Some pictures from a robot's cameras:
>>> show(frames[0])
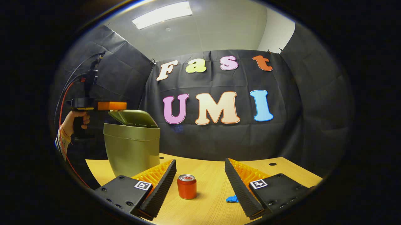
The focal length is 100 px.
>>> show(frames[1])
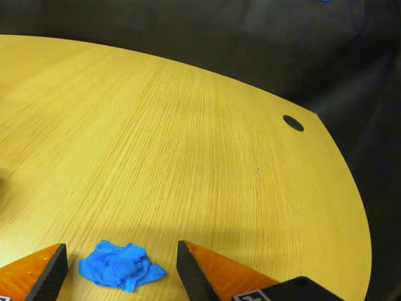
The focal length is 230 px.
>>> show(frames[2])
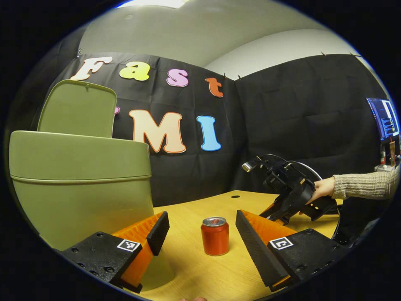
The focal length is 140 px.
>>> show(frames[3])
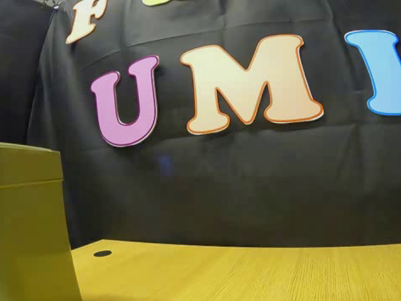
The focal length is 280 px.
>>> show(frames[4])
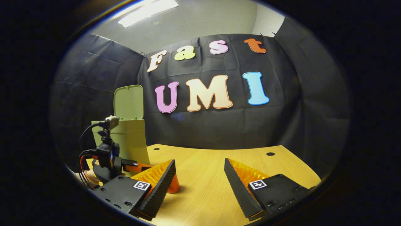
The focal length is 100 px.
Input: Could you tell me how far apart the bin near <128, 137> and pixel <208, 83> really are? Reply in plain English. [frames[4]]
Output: distance from the bin near <128, 137> to pixel <208, 83> is roughly 0.722m
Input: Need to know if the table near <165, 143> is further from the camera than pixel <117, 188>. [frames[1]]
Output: Yes.
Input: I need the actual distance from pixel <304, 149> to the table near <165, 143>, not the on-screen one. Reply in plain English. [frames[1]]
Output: The 3D distance between pixel <304, 149> and the table near <165, 143> comes to 0.286m.
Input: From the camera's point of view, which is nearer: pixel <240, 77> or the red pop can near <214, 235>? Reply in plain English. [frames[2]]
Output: Comparing how far pixel <240, 77> and the red pop can near <214, 235> are from the camera, the nearer is the red pop can near <214, 235>.
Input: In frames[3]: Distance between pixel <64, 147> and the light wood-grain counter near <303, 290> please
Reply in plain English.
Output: Taking depth into account, pixel <64, 147> and the light wood-grain counter near <303, 290> are 1.011m apart.
